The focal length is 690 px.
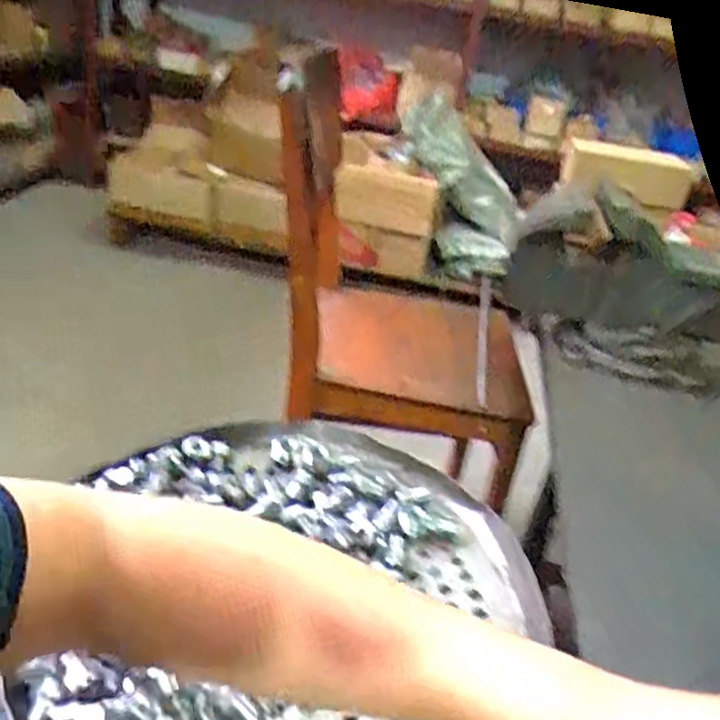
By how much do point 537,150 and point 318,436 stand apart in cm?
196.5

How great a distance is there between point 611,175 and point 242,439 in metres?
0.64

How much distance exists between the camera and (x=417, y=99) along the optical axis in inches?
97.15

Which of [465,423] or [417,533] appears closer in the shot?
[417,533]

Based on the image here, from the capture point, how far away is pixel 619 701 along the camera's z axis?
0.24 m

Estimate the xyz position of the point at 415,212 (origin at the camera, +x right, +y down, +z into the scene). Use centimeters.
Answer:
(18.9, -50.0, 234.8)

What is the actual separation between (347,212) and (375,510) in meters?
1.84

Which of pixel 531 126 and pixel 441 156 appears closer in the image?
pixel 441 156

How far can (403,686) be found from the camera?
0.806 feet

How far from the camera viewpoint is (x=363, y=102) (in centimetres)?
240.5

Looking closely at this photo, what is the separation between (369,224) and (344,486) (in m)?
1.80

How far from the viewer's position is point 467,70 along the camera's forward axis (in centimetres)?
245.7

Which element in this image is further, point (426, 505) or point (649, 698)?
point (426, 505)

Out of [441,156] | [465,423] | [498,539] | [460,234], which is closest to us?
[498,539]

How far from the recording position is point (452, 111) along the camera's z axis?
2554mm

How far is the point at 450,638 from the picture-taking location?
0.804ft

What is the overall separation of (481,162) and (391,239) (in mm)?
394

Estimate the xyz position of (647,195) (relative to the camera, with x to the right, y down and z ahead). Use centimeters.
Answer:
(40.2, -23.1, 96.9)

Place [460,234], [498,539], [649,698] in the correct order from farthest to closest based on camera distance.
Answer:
[460,234], [498,539], [649,698]

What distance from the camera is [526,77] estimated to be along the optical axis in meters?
2.60

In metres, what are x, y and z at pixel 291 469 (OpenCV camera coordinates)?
(-0.066, 0.106, 0.670)

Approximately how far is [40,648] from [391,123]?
2535 mm

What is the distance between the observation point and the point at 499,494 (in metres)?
1.12
